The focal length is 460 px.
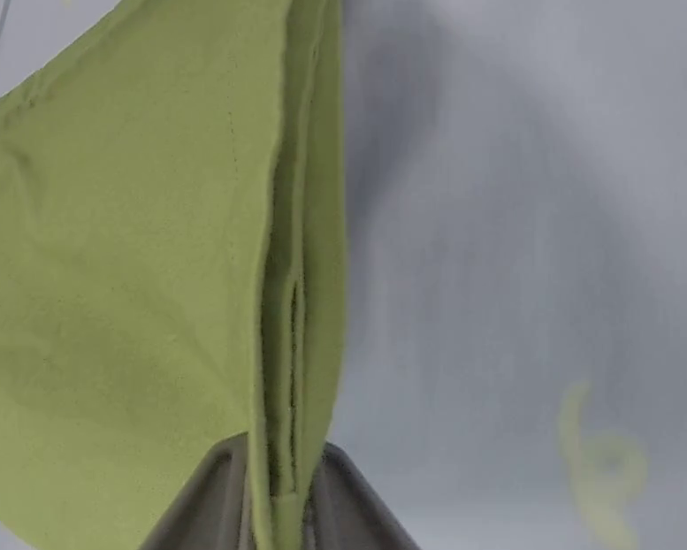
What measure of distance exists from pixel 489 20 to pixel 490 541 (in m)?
0.16

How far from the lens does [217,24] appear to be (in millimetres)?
164

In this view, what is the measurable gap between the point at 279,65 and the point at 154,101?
0.08 m

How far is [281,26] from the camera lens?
0.14 metres

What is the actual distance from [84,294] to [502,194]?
0.18 m

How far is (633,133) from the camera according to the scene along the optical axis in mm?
114

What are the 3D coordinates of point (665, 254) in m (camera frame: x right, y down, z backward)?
(0.085, -0.003, -0.110)

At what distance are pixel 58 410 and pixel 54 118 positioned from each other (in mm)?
160

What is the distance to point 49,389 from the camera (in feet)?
0.65

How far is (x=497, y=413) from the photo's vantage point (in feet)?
0.43

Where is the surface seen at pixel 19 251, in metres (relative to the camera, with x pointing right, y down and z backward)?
(-0.189, -0.009, -0.225)

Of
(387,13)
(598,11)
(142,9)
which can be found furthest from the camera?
(142,9)

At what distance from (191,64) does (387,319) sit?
0.13 metres

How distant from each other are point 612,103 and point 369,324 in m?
0.10

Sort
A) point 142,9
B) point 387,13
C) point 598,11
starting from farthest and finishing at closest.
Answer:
point 142,9
point 387,13
point 598,11

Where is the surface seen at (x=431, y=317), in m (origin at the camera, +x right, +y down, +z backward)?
(0.027, 0.013, -0.141)

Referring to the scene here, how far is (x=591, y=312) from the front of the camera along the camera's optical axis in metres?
0.12

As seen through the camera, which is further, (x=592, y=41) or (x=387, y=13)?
(x=387, y=13)

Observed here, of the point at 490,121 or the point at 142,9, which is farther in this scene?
the point at 142,9

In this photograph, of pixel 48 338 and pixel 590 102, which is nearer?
pixel 590 102

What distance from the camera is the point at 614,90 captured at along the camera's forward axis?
11.6cm

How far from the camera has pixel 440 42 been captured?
0.461 ft

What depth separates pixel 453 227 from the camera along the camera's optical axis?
138 mm
